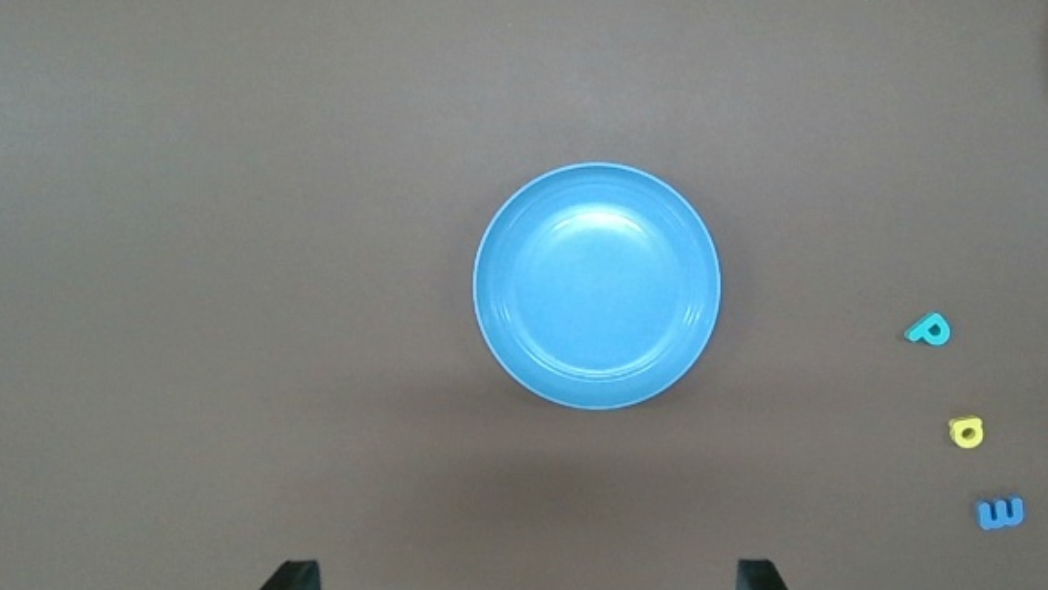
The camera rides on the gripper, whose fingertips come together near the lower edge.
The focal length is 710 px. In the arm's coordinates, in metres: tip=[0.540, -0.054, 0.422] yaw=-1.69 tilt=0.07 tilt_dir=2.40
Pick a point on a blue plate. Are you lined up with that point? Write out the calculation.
Blue plate: at (595, 275)
Going straight down, the gripper lands at: (585, 309)
Gap right in the image ≈ 0.010 m
Gap up in the image ≈ 0.027 m
Image right, in the arm's axes = (cos(yaw), sin(yaw)) = (cos(-1.69), sin(-1.69)) = (-0.119, -0.993)
Image up, in the arm's axes = (-sin(yaw), cos(yaw)) = (0.993, -0.119)
Move = gap right × image right + gap up × image up = 0.010 × (-0.119, -0.993) + 0.027 × (0.993, -0.119) = (0.026, -0.013) m
Target = tip + move = (0.540, -0.054) + (0.026, -0.013) = (0.566, -0.067) m
Distance to move = √(0.026² + (-0.013)²) = 0.029 m
Lined up (within 0.02 m)? 0.029 ≥ 0.02, so no
